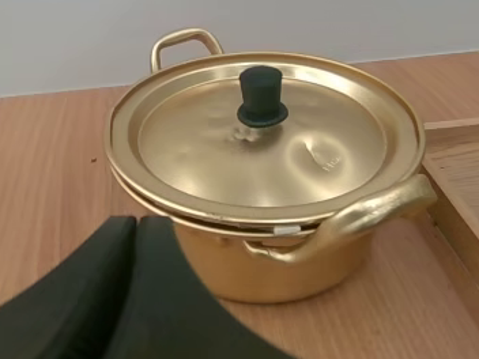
**Looking at the picture, what's the actual width of the small black knob @ (261, 95)?**
21mm.

**I'd like the real length of the small black knob @ (261, 95), please.
A) 32mm
B) 8mm
C) 65mm
D) 16mm**
A

